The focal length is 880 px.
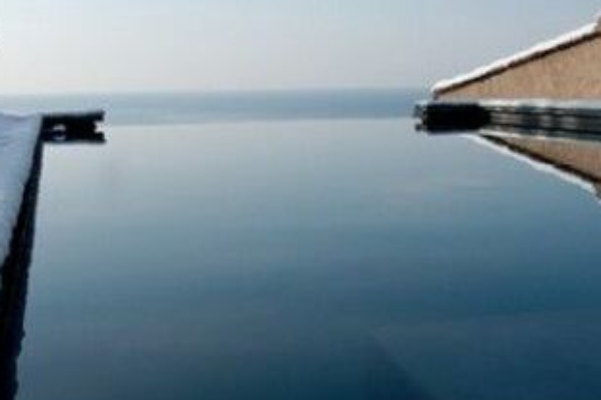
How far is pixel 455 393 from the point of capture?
2.95m

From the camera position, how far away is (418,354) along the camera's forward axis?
11.1 feet

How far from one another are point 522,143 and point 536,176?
12.5 feet

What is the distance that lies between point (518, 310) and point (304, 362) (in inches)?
48.1

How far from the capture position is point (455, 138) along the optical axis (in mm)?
13873

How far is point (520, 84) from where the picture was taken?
19.3 metres

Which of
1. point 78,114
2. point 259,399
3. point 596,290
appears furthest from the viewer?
point 78,114

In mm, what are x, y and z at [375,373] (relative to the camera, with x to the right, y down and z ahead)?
(262, 607, 3142)

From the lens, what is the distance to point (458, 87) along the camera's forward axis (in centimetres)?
2173

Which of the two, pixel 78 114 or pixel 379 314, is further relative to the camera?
pixel 78 114

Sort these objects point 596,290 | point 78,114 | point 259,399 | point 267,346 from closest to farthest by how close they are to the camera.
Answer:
point 259,399 < point 267,346 < point 596,290 < point 78,114

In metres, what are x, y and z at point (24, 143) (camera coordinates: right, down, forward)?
(-2.74, -0.56, 8.64)

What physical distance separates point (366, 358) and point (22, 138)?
7121mm

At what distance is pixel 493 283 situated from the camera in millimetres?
4521

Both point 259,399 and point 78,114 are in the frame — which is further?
point 78,114

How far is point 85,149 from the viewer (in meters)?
14.5

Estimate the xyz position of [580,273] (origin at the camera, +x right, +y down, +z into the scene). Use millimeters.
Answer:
(1428, 371, 4585)

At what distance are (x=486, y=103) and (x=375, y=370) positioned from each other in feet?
47.9

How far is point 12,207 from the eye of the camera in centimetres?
453

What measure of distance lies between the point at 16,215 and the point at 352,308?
1.86 metres

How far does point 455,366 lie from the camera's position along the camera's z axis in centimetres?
324

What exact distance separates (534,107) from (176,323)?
11.7m

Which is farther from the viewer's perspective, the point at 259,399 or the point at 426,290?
the point at 426,290
